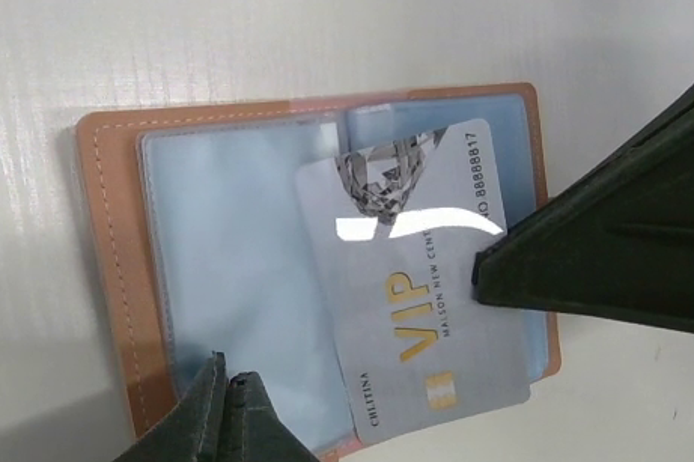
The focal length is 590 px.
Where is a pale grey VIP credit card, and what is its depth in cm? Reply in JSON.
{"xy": [401, 214], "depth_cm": 16.1}
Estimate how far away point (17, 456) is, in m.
0.13
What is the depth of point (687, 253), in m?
0.14
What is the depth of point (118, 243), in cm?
13.3
